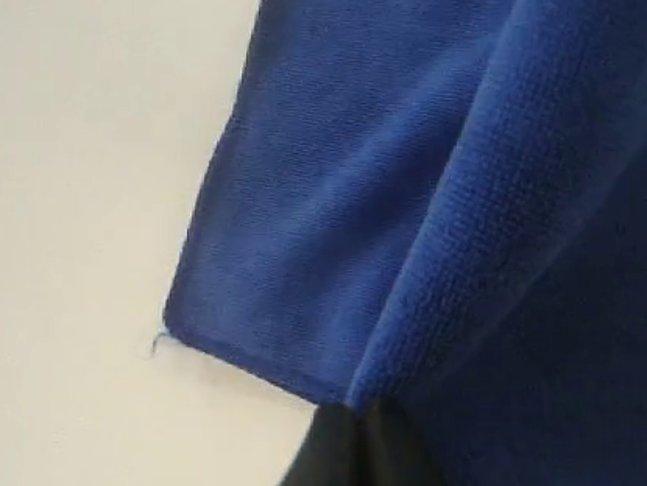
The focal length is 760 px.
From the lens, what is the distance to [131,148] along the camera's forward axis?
1.048 feet

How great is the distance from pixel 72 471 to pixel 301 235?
0.479ft

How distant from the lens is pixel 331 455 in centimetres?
9.7

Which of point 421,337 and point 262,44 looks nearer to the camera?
point 421,337

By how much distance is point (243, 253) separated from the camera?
0.859ft

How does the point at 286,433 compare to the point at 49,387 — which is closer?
the point at 286,433

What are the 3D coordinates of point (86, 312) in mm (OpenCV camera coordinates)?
(-97, 29, 319)

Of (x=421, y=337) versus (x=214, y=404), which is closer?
(x=421, y=337)

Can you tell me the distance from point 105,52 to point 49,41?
3.8cm

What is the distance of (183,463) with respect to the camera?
28.1cm

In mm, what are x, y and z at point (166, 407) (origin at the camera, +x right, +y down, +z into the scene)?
(-59, 62, 290)

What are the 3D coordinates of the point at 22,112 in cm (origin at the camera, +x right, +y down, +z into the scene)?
(-13.8, -6.0, 36.1)

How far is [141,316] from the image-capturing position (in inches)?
11.91

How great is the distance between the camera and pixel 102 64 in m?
0.337

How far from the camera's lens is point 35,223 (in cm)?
34.5

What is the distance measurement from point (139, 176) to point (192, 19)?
0.219 feet

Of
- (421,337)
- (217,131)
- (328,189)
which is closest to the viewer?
(421,337)

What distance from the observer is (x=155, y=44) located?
322 mm

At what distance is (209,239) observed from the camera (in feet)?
0.901

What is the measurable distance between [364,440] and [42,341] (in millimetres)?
262

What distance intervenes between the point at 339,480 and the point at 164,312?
0.674 feet

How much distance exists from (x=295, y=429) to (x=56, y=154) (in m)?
0.171

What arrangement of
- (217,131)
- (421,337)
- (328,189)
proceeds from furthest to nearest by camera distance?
(217,131)
(328,189)
(421,337)
